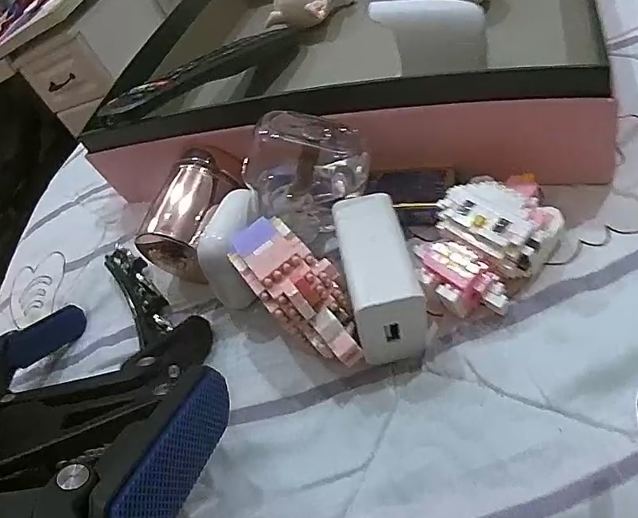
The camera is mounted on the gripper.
(1) How far does the surface at (149, 197) lie from the point of view of this shot?
Solution: 28.8 centimetres.
(2) I'm trying to figure out if the surface at (123, 101) or the surface at (412, 284) is closer to the camera. Which?
Solution: The surface at (412, 284).
(3) Report the depth value at the surface at (623, 110).
Solution: 19.2 centimetres.
(4) How far is the surface at (123, 101) located from the surface at (623, 110)?
Solution: 25.3 centimetres.
(5) Depth to the surface at (297, 298), please.
Solution: 15.8 centimetres.
(6) What's the 3D distance the surface at (297, 298) to the surface at (149, 197)?
Solution: 17.0 centimetres.
(7) Give an estimate of the distance between the surface at (412, 284) and the surface at (608, 300).
Solution: 7.2 centimetres.
